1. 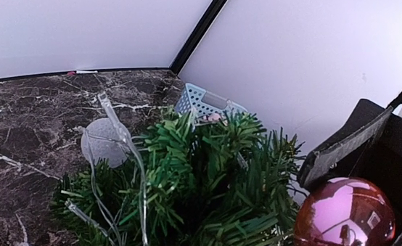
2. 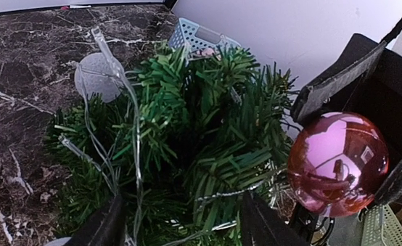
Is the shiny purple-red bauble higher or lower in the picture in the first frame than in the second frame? lower
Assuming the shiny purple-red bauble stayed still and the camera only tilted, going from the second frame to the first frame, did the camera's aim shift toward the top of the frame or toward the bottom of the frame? toward the top of the frame
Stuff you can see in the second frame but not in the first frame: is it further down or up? down
